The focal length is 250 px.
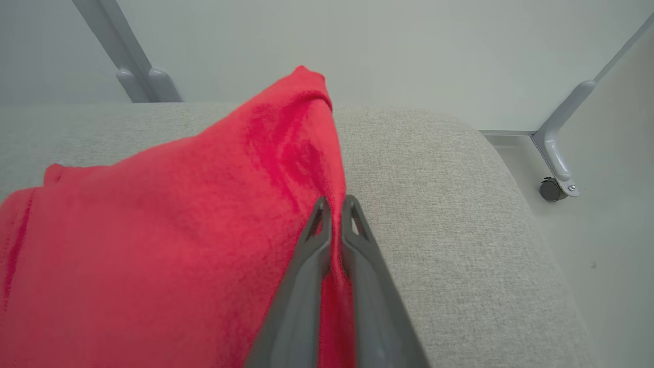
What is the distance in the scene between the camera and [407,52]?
413 mm

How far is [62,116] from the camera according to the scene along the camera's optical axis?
231mm

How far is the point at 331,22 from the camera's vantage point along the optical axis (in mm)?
382

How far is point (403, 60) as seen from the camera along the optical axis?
42.4 centimetres

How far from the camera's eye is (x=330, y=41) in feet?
1.32

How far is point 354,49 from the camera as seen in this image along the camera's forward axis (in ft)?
1.36

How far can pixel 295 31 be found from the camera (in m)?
0.39

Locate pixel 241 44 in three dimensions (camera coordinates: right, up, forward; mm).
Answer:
(-136, 224, 403)

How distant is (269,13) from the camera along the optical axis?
0.37 metres

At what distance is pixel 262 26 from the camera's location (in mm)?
381
